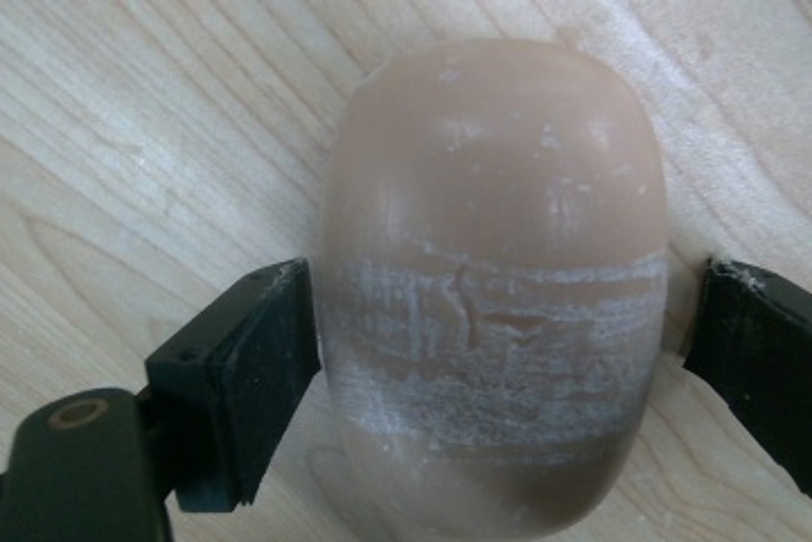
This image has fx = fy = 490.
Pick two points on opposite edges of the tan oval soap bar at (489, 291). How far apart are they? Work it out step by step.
Actual size: about 5.2 cm
Edge pixels: (314, 291), (666, 291)
Size in the image = 666 - 314 = 352 px
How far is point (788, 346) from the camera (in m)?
0.07
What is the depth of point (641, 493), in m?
0.12
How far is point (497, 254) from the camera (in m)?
0.06
